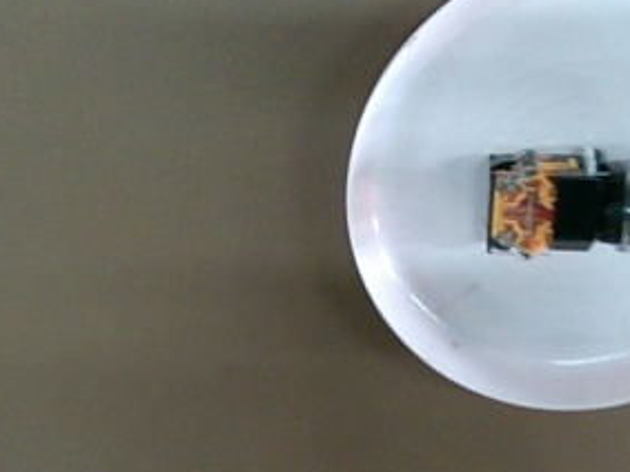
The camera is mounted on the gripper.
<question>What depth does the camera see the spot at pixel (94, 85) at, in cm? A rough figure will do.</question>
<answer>35 cm</answer>
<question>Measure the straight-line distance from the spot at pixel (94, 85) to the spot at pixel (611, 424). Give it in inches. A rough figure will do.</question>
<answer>11 in</answer>
